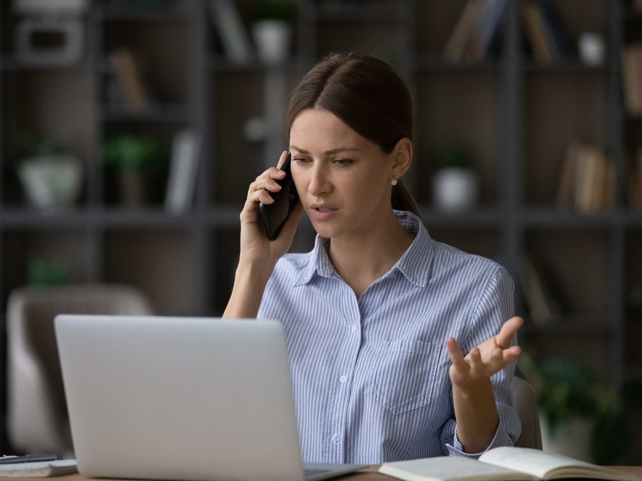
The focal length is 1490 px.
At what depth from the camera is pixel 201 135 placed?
22.7ft

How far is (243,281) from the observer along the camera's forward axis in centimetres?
304

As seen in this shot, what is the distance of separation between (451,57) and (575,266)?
48.2 inches

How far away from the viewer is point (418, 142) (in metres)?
7.35

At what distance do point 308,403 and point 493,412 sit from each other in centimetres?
49

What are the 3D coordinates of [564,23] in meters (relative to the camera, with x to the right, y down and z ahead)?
(1.19, -1.06, 7.27)

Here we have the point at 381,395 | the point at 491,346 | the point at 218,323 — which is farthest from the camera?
the point at 381,395

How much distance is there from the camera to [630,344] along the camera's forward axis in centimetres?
724

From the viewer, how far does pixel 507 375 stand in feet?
9.07

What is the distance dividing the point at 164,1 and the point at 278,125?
83 cm

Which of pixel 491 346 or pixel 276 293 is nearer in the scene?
pixel 491 346

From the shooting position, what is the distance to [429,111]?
7347 mm

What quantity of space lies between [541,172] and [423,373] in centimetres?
472

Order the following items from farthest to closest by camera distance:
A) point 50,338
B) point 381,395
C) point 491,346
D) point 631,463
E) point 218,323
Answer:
point 631,463 > point 50,338 > point 381,395 > point 491,346 > point 218,323

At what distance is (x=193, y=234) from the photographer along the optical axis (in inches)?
274

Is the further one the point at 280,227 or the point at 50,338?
the point at 50,338

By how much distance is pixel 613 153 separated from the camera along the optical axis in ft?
22.7

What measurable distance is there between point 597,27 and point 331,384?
4657mm

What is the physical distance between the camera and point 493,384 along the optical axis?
273 centimetres

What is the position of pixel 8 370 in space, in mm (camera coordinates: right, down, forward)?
(-1448, 603, 6897)

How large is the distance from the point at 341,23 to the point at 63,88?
1.43 m

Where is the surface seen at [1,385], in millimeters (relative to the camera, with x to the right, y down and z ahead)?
(-1481, 675, 6909)

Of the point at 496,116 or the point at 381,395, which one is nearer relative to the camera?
the point at 381,395
